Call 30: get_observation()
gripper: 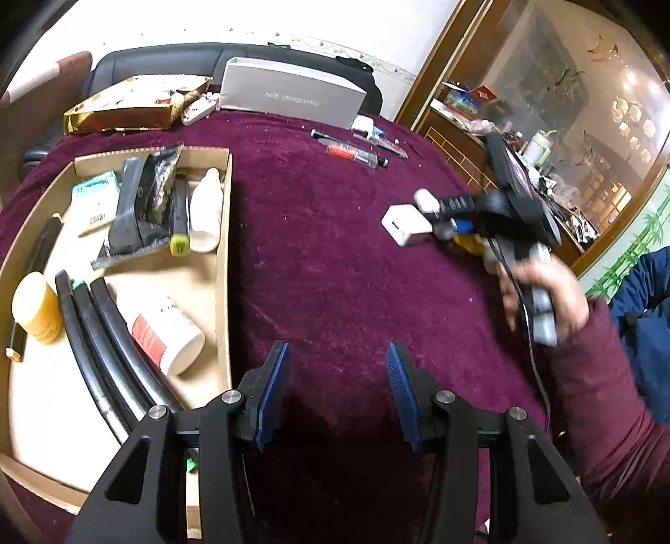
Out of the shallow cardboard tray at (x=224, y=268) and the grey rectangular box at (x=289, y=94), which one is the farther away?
That would be the grey rectangular box.

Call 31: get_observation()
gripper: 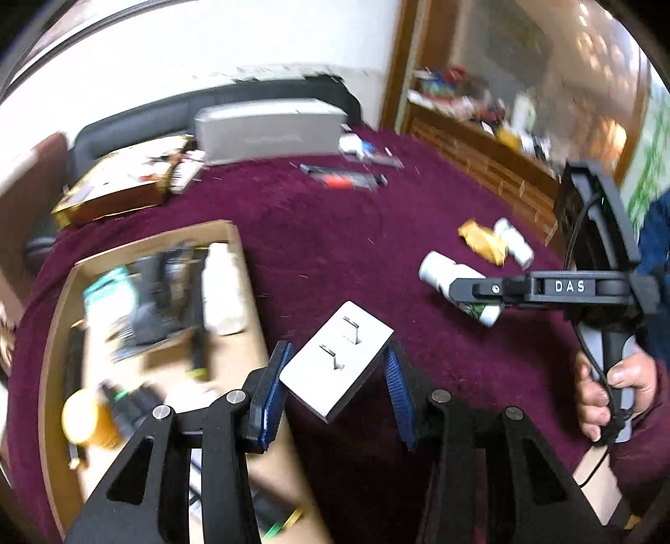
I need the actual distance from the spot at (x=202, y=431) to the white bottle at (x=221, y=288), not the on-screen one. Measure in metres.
0.149 m

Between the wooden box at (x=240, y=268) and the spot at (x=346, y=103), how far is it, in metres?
Looks like 1.559 m.

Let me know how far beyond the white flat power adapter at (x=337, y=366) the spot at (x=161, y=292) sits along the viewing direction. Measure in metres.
Estimated 0.076 m.

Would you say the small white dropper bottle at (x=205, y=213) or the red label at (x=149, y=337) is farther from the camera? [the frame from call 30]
The small white dropper bottle is further.

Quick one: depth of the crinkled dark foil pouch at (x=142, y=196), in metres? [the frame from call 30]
It's 0.145 m away.

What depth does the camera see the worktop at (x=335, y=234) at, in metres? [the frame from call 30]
Estimated at 0.256 m.

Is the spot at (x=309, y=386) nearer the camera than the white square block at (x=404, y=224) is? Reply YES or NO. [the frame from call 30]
YES

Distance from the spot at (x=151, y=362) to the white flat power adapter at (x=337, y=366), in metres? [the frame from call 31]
It comes to 0.169 m.

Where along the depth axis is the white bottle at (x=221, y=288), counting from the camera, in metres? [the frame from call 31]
0.196 m from the camera.

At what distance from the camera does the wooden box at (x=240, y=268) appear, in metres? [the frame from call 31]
Around 0.204 m.

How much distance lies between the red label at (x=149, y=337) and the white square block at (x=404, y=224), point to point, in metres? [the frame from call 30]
Straight line: 0.262 m.

